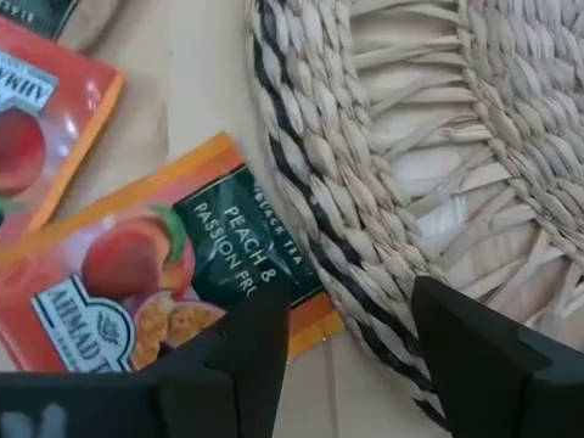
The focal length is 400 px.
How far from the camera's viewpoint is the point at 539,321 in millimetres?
100

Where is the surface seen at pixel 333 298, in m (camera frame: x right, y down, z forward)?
(0.011, 0.021, 0.102)

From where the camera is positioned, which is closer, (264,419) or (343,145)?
(264,419)

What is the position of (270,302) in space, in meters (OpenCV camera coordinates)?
(-0.005, 0.018, 0.088)

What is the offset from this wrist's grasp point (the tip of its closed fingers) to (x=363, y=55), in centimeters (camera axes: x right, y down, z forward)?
(0.3, -6.5, 0.0)

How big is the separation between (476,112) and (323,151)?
4.5 cm

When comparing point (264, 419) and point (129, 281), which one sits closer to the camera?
point (264, 419)

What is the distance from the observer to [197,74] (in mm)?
111

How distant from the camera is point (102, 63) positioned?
0.360ft

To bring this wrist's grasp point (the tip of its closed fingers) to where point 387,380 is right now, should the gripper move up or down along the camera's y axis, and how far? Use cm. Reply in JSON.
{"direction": "down", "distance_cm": 2.2}

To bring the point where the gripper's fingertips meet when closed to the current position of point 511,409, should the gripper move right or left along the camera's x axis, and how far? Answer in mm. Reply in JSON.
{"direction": "right", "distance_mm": 18}

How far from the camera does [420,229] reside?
0.337ft

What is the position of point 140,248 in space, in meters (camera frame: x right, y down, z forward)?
(-0.039, 0.008, 0.105)

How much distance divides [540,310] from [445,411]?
4.0cm

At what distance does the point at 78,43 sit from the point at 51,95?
1.7 cm

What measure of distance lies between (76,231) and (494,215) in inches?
4.38

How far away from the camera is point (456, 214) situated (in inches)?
4.08

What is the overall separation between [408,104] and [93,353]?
10.6cm

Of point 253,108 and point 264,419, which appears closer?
point 264,419

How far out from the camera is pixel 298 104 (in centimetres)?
10.6

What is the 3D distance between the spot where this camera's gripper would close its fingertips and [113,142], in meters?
0.08

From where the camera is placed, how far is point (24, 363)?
0.331ft

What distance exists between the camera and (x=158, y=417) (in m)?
0.04

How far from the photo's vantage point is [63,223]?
0.348 ft

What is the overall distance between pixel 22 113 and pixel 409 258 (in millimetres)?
110
